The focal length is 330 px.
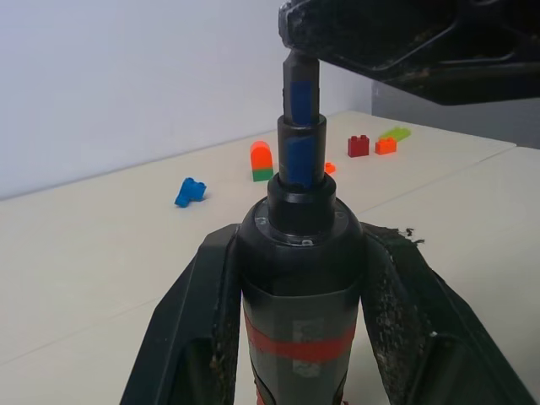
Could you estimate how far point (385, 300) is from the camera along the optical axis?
0.234ft

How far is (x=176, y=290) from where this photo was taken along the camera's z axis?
0.222 feet

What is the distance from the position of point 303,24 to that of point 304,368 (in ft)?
0.266

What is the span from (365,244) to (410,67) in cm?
4.1

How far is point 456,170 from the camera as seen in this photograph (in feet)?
1.586

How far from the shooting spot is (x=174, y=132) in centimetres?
64.3

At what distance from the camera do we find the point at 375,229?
3.39 inches

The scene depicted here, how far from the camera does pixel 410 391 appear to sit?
6.4 centimetres

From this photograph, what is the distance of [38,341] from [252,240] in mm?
260

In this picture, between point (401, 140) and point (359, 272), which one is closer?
point (359, 272)

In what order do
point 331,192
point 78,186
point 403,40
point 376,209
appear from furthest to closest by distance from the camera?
point 78,186 → point 376,209 → point 331,192 → point 403,40

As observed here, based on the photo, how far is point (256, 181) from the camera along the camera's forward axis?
1.660 feet

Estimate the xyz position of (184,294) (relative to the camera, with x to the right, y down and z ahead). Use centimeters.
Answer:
(-1.7, 1.8, 6.6)

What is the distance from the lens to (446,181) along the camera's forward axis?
45.2cm

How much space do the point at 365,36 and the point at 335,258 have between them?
45mm

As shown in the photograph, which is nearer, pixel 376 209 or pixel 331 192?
pixel 331 192

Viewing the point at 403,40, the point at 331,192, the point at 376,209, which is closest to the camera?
the point at 403,40

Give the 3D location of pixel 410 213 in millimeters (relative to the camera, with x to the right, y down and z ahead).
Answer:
(160, 11, 385)

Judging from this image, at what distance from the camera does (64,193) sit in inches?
20.23

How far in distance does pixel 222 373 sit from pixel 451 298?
0.045 m

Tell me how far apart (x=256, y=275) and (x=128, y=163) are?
23.59 inches

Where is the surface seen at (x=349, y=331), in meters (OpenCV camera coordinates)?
(0.021, 0.034, 0.089)
